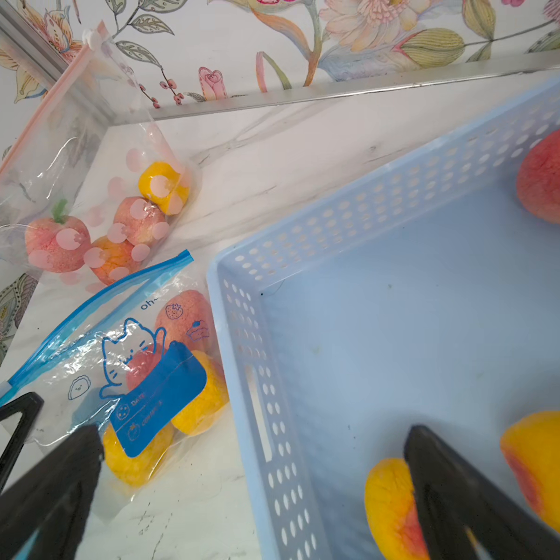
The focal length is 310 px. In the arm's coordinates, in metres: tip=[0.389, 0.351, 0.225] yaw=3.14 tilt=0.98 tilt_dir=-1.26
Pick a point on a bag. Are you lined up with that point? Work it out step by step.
Bag: pixel (136, 380)
Where the gripper would land, going straight down: (352, 437)
Offset right in the picture ≈ -0.183 m
Offset up in the picture ≈ 0.045 m
Picture right, in the arm's axes = (cos(yaw), sin(yaw)) = (cos(3.14), sin(3.14)) = (-1.000, 0.002)
Picture up, in the arm's axes = (-sin(yaw), cos(yaw)) = (-0.002, -1.000)
Move = offset right × picture right + offset up × picture up = -0.183 × (-1.000, 0.002) + 0.045 × (-0.002, -1.000) = (0.183, -0.045) m
Target = tip + move = (0.389, 0.351) + (0.183, -0.045) = (0.572, 0.306) m
Distance to move = √(0.183² + (-0.045)²) = 0.188 m
Lined up (within 0.02 m)? 0.188 ≥ 0.02, so no
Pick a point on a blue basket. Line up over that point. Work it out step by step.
Blue basket: pixel (451, 313)
Where the gripper would land, going straight down: (352, 437)
Offset right in the picture ≈ 0.093 m
Offset up in the picture ≈ 0.088 m
Picture right, in the arm's axes = (cos(yaw), sin(yaw)) = (cos(3.14), sin(3.14)) = (-1.000, 0.002)
Picture up, in the arm's axes = (-sin(yaw), cos(yaw)) = (-0.002, -1.000)
Move = offset right × picture right + offset up × picture up = 0.093 × (-1.000, 0.002) + 0.088 × (-0.002, -1.000) = (-0.093, -0.088) m
Target = tip + move = (0.389, 0.351) + (-0.093, -0.088) = (0.296, 0.263) m
Distance to move = √((-0.093)² + (-0.088)²) = 0.128 m
Already lined up (within 0.02 m)? 0.128 ≥ 0.02, so no
